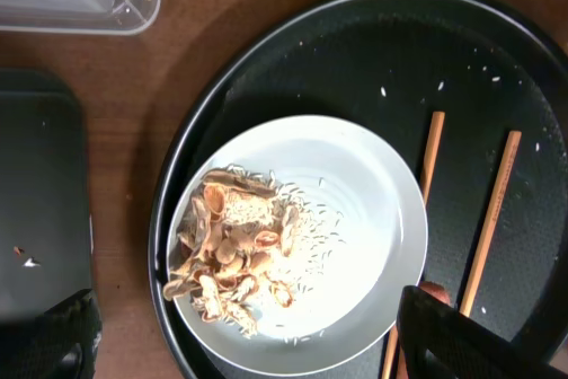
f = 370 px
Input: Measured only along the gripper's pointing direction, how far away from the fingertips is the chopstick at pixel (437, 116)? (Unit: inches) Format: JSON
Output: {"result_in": 7.6}
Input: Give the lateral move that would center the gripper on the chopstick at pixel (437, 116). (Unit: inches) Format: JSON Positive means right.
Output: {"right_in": 5.4}
